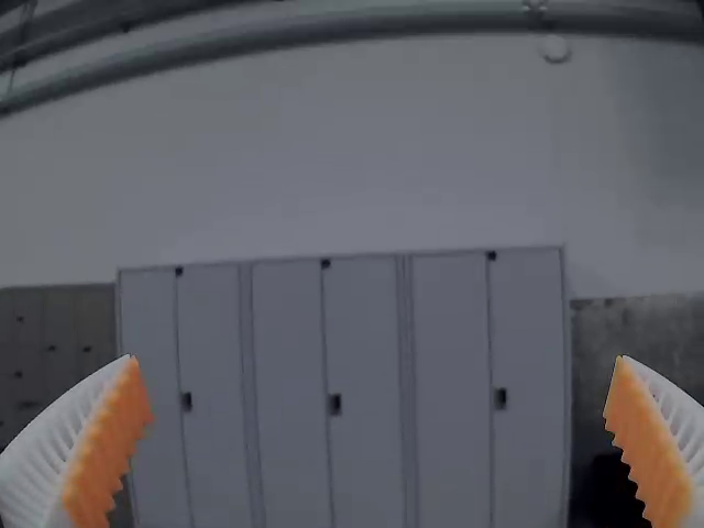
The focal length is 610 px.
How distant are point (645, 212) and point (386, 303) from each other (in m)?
1.973

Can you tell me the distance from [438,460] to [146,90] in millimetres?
3633

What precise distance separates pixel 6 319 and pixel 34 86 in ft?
7.345

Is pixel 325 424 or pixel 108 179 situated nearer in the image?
pixel 325 424

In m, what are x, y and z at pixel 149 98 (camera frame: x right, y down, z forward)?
(-1.930, -1.450, 4.458)

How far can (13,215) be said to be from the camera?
444.8 cm

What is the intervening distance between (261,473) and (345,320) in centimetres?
111.8

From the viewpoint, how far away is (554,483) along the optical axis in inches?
132.20

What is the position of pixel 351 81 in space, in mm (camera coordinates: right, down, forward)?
(-236, -1413, 4256)

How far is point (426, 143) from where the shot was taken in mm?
4131

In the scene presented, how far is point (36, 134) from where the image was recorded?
15.003 feet

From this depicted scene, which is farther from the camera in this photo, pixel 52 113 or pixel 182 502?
pixel 52 113

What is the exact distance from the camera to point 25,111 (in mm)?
4648

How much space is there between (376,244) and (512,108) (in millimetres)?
1376

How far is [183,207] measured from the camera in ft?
13.996

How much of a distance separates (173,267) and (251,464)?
1372mm

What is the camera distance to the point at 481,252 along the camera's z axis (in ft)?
11.679

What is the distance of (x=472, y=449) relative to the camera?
11.312ft

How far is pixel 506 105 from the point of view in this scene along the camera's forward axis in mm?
4111

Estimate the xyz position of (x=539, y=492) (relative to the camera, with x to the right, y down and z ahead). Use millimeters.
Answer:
(947, 1321, 3366)
